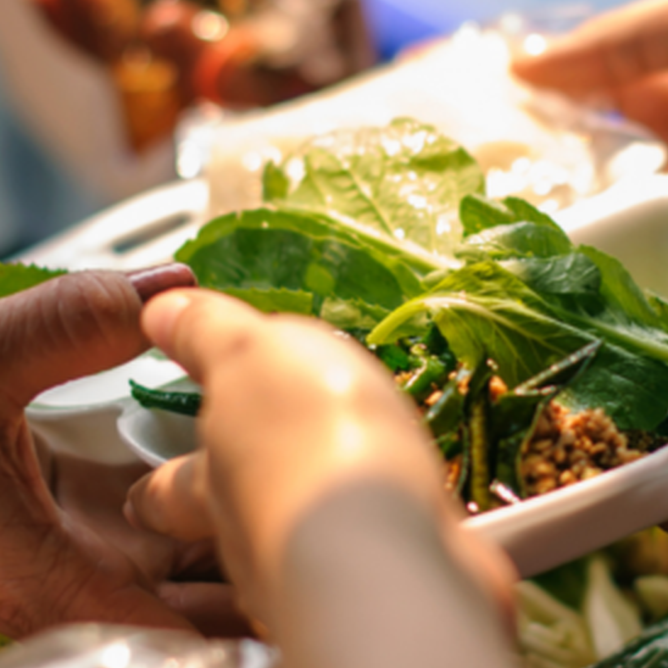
For this image, determine the depth of the cooked minced meat. Use a full sentence.
The range from the camera to the cooked minced meat is 46.0 centimeters.
Camera distance of the green vegetable pile at (476, 318)? Use a full sentence.
Along the camera's viewing axis, the green vegetable pile at (476, 318) is 47.0 centimeters out.
